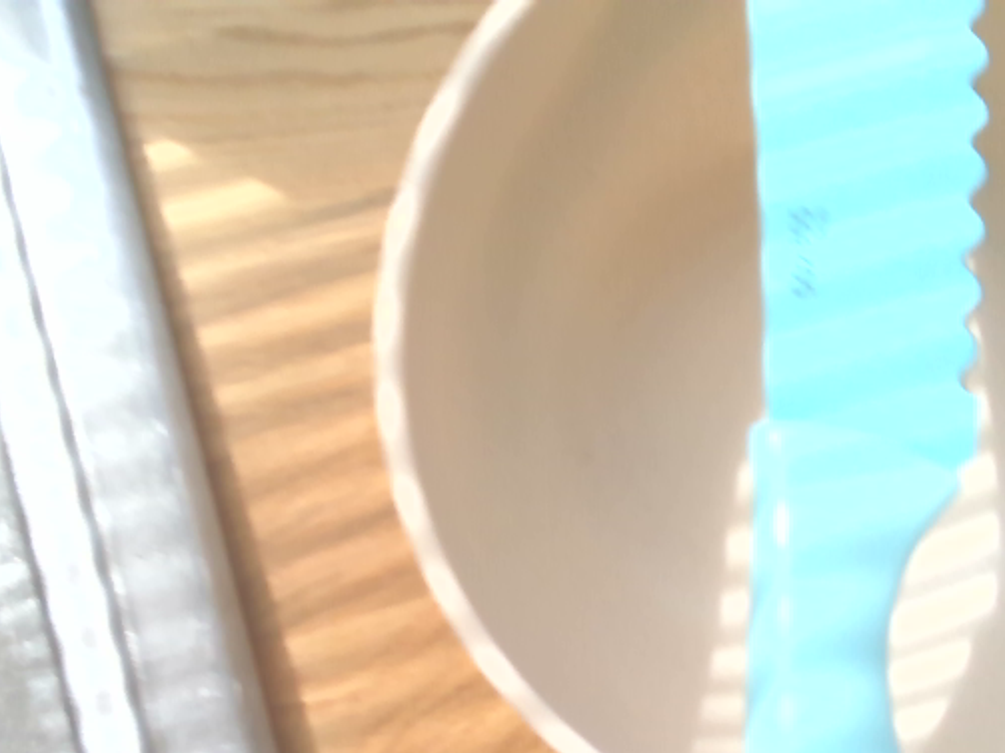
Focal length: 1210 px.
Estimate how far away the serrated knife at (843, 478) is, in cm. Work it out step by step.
Actual size ≈ 3.1 cm
Endpoints: (751, 478), (957, 479)
Size in the image = √((957 − 751)² + (479 − 478)²) = 206 px
Distance from the camera = focal length × actual size / size in the image = 1210 × 3.1 / 206 = 18.2 cm
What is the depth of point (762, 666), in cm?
18.6
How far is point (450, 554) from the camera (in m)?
0.201
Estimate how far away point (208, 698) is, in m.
0.274
